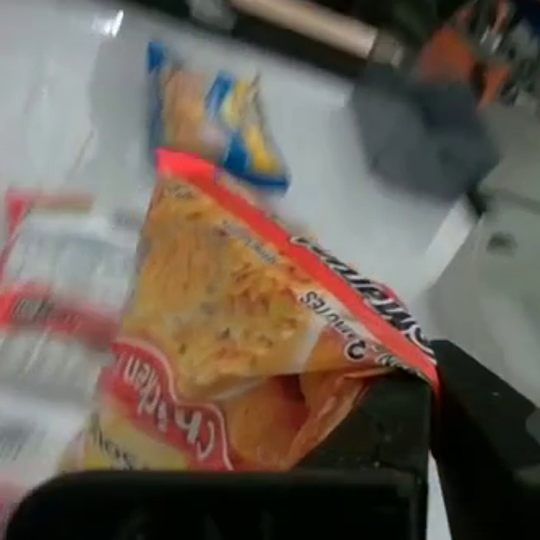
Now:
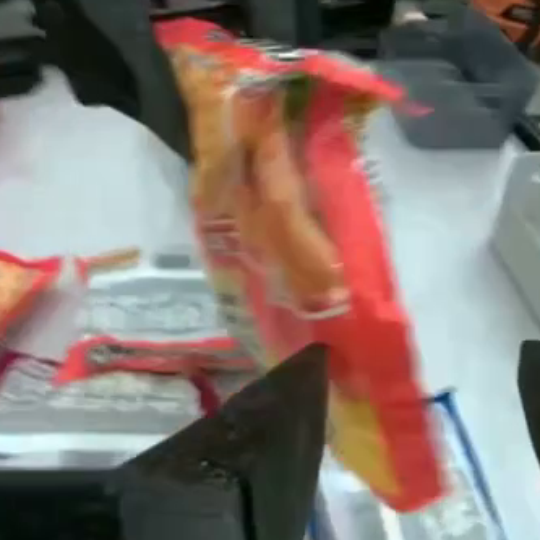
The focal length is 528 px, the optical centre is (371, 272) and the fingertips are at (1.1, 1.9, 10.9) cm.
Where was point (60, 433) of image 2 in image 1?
out of view
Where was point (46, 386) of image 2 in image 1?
out of view
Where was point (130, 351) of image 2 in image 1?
[61, 312]
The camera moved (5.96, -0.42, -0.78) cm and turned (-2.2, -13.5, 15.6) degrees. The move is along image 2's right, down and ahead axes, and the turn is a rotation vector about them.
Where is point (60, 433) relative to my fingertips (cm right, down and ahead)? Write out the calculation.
Same point in image 1: out of view, so can't triangulate
Estimated depth ≈ 26.7 cm
Right of the camera ≈ -15.9 cm
Down from the camera ≈ 8.3 cm
From the fingertips = (right, down, depth) - fingertips = (-15.9, 8.3, 26.7) - (1.1, 1.9, 10.9) = (-17.0, 6.4, 15.8) cm
Is that point where the fingertips would close? no
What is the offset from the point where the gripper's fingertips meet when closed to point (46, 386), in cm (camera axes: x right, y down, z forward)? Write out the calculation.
Same point in image 1: out of view, so can't triangulate
Estimated depth ≈ 28.5 cm
Right of the camera ≈ -17.8 cm
Down from the camera ≈ 6.2 cm
From the fingertips = (right, down, depth) - fingertips = (-17.8, 6.2, 28.5) - (1.1, 1.9, 10.9) = (-18.9, 4.3, 17.6) cm
Is that point where the fingertips would close? no
